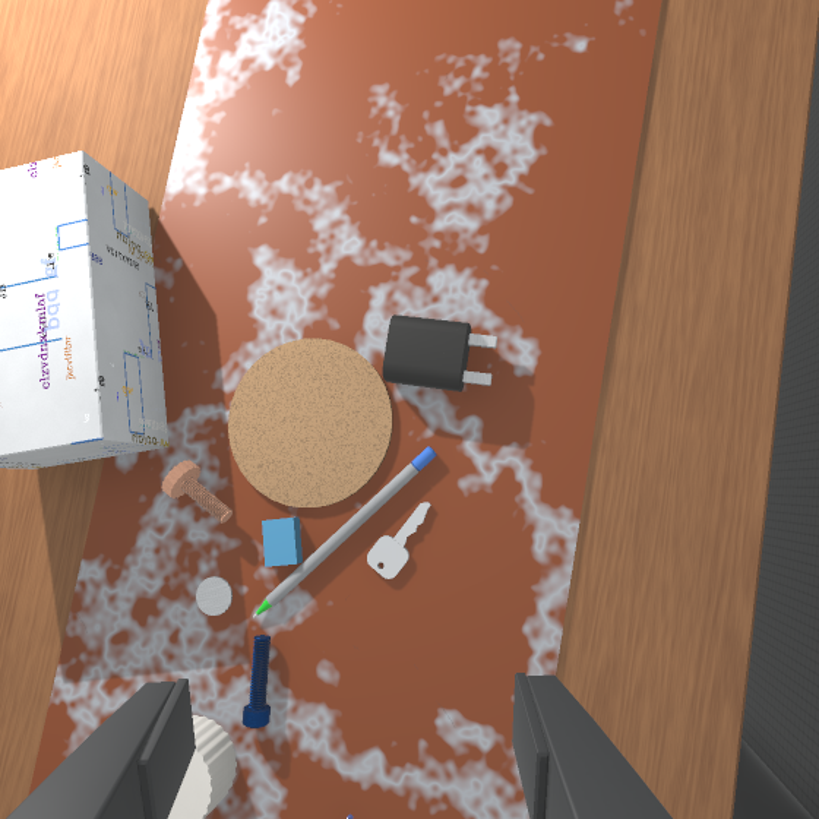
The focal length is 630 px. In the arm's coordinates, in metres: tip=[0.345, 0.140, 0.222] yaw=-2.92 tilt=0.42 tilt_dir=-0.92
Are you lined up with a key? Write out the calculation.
Key: pixel (395, 544)
Spot straight below the gripper: (457, 566)
Gap right in the image ≈ -0.036 m
Gap up in the image ≈ 0.012 m
Image right, in the arm's axes = (cos(yaw), sin(yaw)) = (cos(-2.92), sin(-2.92)) = (-0.976, -0.220)
Image up, in the arm's axes = (-sin(yaw), cos(yaw)) = (0.220, -0.976)
Move = gap right × image right + gap up × image up = -0.036 × (-0.976, -0.220) + 0.012 × (0.220, -0.976) = (0.038, -0.004) m
Target = tip + move = (0.345, 0.140) + (0.038, -0.004) = (0.383, 0.136) m
Distance to move = √(0.038² + (-0.004)²) = 0.038 m
Lined up (within 0.02 m)? 0.038 ≥ 0.02, so no
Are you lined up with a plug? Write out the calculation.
Plug: pixel (432, 353)
Spot straight below the gripper: (457, 566)
Gap right in the image ≈ -0.010 m
Gap up in the image ≈ 0.120 m
Image right, in the arm's axes = (cos(yaw), sin(yaw)) = (cos(-2.92), sin(-2.92)) = (-0.976, -0.220)
Image up, in the arm's axes = (-sin(yaw), cos(yaw)) = (0.220, -0.976)
Move = gap right × image right + gap up × image up = -0.010 × (-0.976, -0.220) + 0.120 × (0.220, -0.976) = (0.036, -0.115) m
Target = tip + move = (0.345, 0.140) + (0.036, -0.115) = (0.381, 0.025) m
Distance to move = √(0.036² + (-0.115)²) = 0.121 m
Lined up (within 0.02 m)? 0.121 ≥ 0.02, so no
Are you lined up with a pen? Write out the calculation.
Pen: pixel (347, 530)
Spot straight below the gripper: (457, 566)
Gap right in the image ≈ -0.064 m
Gap up in the image ≈ 0.021 m
Image right, in the arm's axes = (cos(yaw), sin(yaw)) = (cos(-2.92), sin(-2.92)) = (-0.976, -0.220)
Image up, in the arm's axes = (-sin(yaw), cos(yaw)) = (0.220, -0.976)
Move = gap right × image right + gap up × image up = -0.064 × (-0.976, -0.220) + 0.021 × (0.220, -0.976) = (0.067, -0.006) m
Target = tip + move = (0.345, 0.140) + (0.067, -0.006) = (0.412, 0.134) m
Distance to move = √(0.067² + (-0.006)²) = 0.067 m
Lined up (within 0.02 m)? 0.067 ≥ 0.02, so no
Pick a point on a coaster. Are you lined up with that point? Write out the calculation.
Coaster: pixel (310, 423)
Spot straight below the gripper: (457, 566)
Gap right in the image ≈ -0.089 m
Gap up in the image ≈ 0.085 m
Image right, in the arm's axes = (cos(yaw), sin(yaw)) = (cos(-2.92), sin(-2.92)) = (-0.976, -0.220)
Image up, in the arm's axes = (-sin(yaw), cos(yaw)) = (0.220, -0.976)
Move = gap right × image right + gap up × image up = -0.089 × (-0.976, -0.220) + 0.085 × (0.220, -0.976) = (0.106, -0.063) m
Target = tip + move = (0.345, 0.140) + (0.106, -0.063) = (0.451, 0.077) m
Distance to move = √(0.106² + (-0.063)²) = 0.123 m
Lined up (within 0.02 m)? 0.123 ≥ 0.02, so no
